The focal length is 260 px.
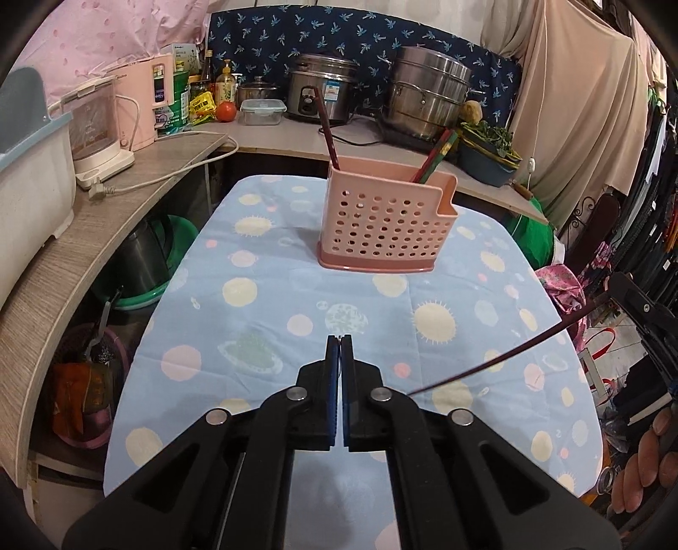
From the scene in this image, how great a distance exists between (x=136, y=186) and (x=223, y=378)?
13.79 inches

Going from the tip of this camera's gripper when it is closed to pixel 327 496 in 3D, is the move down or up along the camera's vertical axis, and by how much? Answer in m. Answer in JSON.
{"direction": "down", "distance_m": 0.160}

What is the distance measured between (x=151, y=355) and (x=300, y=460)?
192 mm

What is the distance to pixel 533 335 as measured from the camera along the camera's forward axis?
1.088 ft

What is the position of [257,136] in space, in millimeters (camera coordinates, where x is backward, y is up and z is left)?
(-630, 385, 229)

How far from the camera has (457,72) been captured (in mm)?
571

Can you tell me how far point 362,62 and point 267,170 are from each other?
2.305 feet

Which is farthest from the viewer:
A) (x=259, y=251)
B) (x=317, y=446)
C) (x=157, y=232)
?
(x=157, y=232)

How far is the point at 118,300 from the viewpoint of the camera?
0.404 meters

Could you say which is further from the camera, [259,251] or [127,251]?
[127,251]

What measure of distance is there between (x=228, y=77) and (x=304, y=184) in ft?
2.289

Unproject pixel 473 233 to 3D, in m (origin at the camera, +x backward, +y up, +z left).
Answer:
(-0.520, 0.091, -0.296)

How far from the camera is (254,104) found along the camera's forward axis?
2.248ft

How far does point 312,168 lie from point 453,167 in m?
0.478

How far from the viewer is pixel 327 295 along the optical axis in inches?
13.07

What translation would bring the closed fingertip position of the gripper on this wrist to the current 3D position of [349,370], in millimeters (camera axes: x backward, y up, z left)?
(37, -2, -4)

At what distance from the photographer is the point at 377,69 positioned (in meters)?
0.858

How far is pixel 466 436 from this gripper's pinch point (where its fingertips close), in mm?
84

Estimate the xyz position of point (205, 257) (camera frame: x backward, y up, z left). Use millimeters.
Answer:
(-341, 25, 193)

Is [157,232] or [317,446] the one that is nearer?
[317,446]

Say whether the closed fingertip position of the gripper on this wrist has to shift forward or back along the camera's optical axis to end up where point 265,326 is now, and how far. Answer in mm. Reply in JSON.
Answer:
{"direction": "forward", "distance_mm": 153}

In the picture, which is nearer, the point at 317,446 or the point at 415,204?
the point at 317,446

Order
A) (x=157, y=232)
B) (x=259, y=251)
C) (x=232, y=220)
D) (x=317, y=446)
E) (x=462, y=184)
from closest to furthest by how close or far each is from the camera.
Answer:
(x=317, y=446)
(x=259, y=251)
(x=232, y=220)
(x=157, y=232)
(x=462, y=184)

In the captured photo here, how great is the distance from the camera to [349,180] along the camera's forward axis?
0.276m

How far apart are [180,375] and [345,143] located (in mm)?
699

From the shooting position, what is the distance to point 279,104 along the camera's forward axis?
2.376 ft

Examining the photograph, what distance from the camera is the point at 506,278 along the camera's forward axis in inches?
16.63
